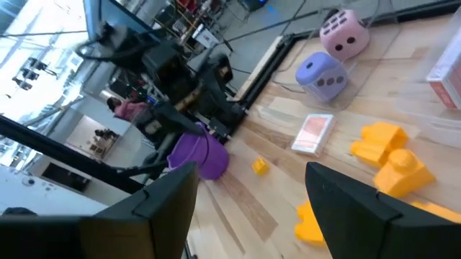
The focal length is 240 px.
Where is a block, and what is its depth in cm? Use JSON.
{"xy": [344, 34], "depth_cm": 51.2}
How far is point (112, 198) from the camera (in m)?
4.594
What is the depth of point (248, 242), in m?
0.485
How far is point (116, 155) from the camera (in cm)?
505.6
